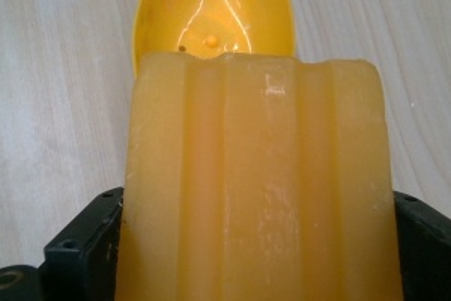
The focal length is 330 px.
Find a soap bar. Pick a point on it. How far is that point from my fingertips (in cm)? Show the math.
Where the fingertips would meet: at (246, 199), depth ≈ 11.2 cm
Soap bar: at (259, 270), depth ≈ 7.4 cm
Ahead = object depth - fingertip depth = 7.4 - 11.2 = -3.8 cm
Right of the fingertips ≈ 0.0 cm
Down from the fingertips ≈ 1.4 cm
Straight-line distance = √(ahead² + right² + down²) = √((-3.8)² + 0.0² + 1.4²) = 4.0 cm
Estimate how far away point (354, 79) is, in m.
0.085
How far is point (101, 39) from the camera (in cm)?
20.7
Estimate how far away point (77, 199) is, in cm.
19.1
